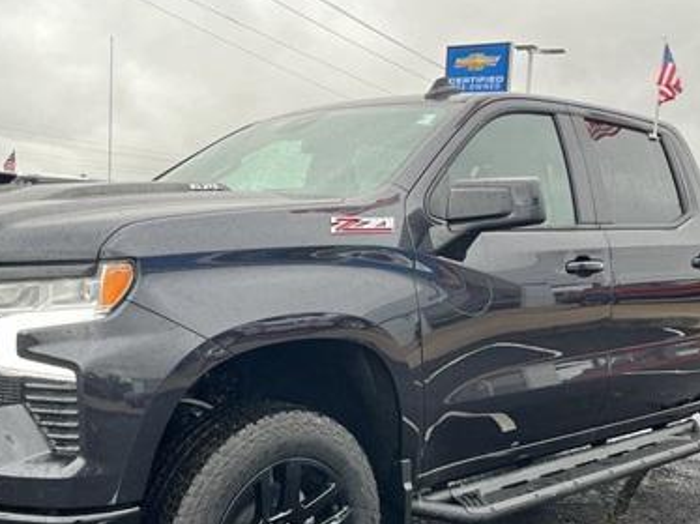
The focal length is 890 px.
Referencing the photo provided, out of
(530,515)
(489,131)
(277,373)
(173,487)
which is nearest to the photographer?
(173,487)

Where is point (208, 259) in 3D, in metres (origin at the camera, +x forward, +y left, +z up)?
(2.53, 0.40, 0.01)

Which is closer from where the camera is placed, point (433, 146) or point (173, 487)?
point (173, 487)

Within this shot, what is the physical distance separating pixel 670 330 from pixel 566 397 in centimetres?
86

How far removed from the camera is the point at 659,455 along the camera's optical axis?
4.13 meters

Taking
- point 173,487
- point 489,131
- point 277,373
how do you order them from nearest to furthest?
point 173,487 → point 277,373 → point 489,131

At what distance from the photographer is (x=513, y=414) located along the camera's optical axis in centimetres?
339

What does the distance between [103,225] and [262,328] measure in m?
0.53

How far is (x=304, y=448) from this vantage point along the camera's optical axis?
2668 millimetres

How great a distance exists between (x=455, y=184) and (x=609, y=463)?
5.27 ft

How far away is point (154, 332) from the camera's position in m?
2.36

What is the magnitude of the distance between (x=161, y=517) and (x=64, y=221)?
2.82 ft

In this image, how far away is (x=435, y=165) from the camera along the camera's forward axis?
3.23 m

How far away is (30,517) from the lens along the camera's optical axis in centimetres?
224

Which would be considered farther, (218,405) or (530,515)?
(530,515)

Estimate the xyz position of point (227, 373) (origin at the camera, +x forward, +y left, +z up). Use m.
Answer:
(2.81, 0.39, -0.35)

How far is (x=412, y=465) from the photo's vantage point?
3047 mm

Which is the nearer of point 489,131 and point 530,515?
point 489,131

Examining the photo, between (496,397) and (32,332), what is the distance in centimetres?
173

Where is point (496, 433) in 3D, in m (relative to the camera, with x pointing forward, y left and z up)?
(3.37, -0.55, -0.65)

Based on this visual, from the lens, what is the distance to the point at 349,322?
276 cm

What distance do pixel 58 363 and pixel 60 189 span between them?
100cm

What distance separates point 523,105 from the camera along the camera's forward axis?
12.4ft
